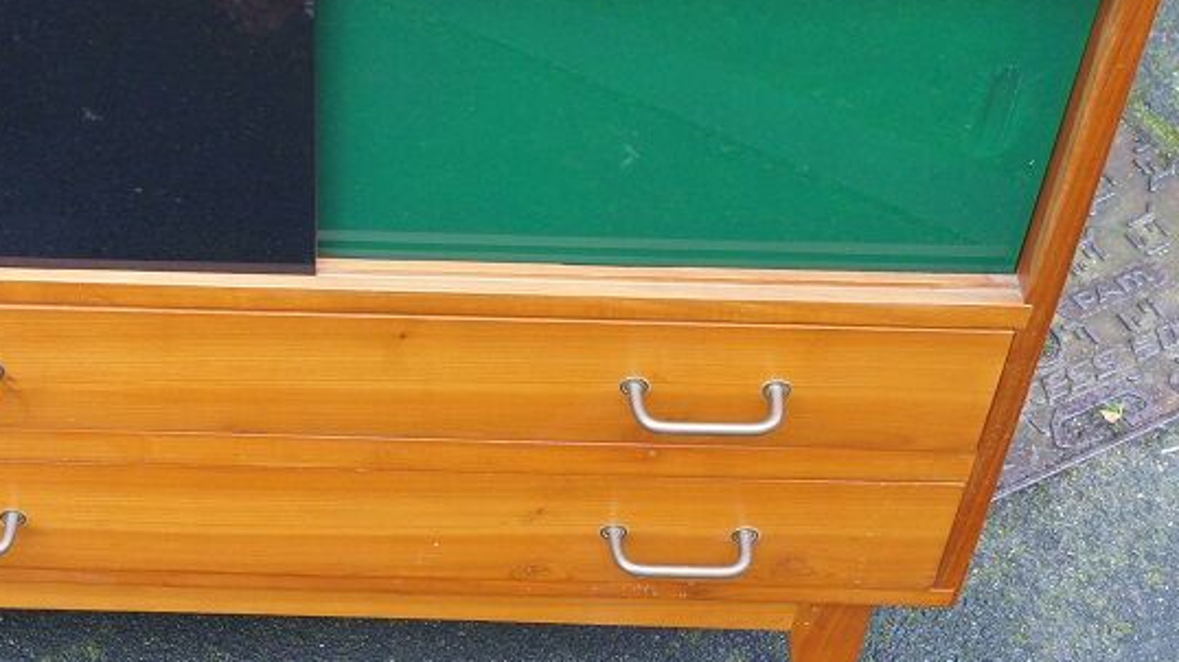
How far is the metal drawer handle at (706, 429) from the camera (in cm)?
158.5
